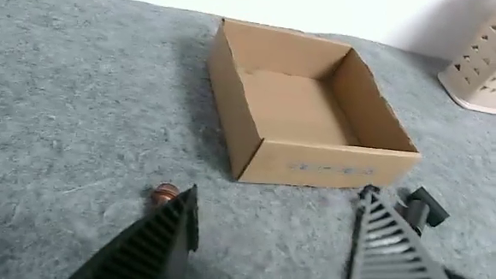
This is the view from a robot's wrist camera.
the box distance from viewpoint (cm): 29.9
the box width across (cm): 16.4
